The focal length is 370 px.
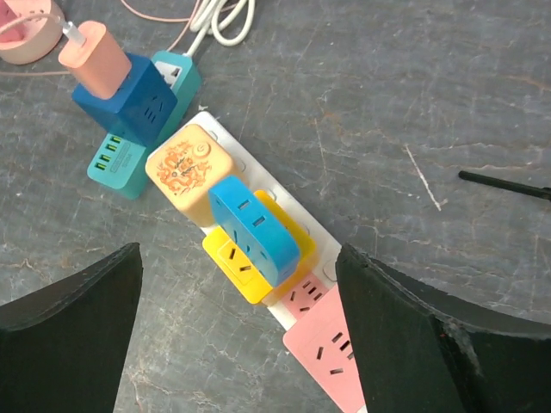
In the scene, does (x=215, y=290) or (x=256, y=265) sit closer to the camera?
(x=256, y=265)

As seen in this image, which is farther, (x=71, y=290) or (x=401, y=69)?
(x=401, y=69)

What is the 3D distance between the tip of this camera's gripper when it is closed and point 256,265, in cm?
8.5

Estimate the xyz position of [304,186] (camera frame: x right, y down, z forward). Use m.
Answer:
(0.026, -0.019, 0.356)

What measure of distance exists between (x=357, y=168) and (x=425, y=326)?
0.287m

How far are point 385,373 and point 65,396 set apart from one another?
8.0 cm

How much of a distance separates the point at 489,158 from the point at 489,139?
1.9cm

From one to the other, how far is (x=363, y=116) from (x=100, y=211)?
283mm

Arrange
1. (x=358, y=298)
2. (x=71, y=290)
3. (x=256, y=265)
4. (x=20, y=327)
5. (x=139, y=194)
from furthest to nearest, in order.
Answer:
(x=139, y=194)
(x=256, y=265)
(x=358, y=298)
(x=71, y=290)
(x=20, y=327)

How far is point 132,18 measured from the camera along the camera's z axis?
1.477 feet

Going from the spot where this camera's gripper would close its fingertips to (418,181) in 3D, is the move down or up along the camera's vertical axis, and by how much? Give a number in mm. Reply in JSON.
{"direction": "up", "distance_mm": 39}

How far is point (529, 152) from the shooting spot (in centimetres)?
34.4

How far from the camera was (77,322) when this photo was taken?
8.7 cm

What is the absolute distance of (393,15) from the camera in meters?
0.405

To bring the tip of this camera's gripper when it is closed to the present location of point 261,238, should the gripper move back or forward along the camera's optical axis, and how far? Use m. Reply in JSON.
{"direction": "forward", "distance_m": 0.046}

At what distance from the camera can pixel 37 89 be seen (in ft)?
1.423

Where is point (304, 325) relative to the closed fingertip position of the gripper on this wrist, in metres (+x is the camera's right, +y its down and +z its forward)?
(0.032, 0.057, 0.084)

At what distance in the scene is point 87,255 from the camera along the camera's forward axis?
35.9 centimetres

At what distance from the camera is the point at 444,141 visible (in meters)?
0.355

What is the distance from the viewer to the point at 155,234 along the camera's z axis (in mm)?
357

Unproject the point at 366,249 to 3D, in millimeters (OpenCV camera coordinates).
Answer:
(78, 38, 332)

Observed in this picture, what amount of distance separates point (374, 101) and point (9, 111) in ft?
1.404

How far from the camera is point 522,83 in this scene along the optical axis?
0.365m

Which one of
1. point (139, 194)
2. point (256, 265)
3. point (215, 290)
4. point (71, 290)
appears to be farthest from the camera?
point (139, 194)

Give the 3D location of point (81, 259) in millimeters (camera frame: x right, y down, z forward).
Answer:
(-196, 53, 358)

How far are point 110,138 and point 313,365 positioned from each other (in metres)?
0.285

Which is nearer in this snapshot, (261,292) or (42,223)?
(261,292)
